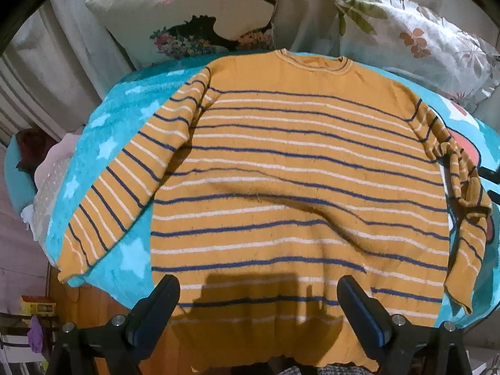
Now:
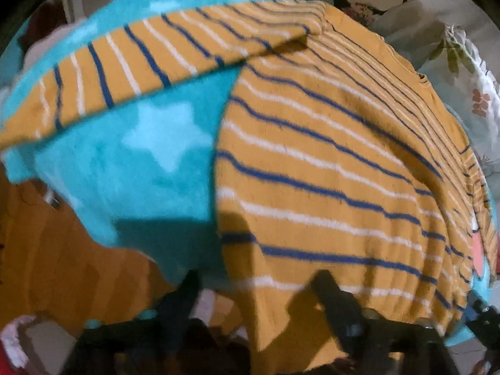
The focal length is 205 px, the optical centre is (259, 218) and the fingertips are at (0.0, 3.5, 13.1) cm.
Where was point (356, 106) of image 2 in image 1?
[223, 188]
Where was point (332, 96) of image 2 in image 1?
[207, 192]
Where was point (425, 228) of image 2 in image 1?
[318, 256]
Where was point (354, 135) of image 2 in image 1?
[228, 213]
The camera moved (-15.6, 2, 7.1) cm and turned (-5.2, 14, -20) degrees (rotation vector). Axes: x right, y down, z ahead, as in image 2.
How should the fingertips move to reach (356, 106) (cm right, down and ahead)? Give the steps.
Match in image 1: (223, 188)
Lens distortion: too large to triangulate
Depth ≈ 14.2 cm
Right of the camera ≈ 8.3 cm
Down from the camera ≈ -9.6 cm
From the fingertips = (right, down, depth) − fingertips = (8.3, -9.6, 14.2) − (0.0, 3.5, 13.1) = (8.3, -13.1, 1.1) cm
Between the fingers? no
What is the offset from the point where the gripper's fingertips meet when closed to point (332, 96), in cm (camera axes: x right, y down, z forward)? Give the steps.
Match in image 1: (207, 192)
Lens distortion: too large to triangulate
Depth ≈ 14.2 cm
Right of the camera ≈ 6.2 cm
Down from the camera ≈ -10.3 cm
From the fingertips = (right, down, depth) − fingertips = (6.2, -10.3, 14.2) − (0.0, 3.5, 13.1) = (6.2, -13.8, 1.1) cm
Between the fingers? no
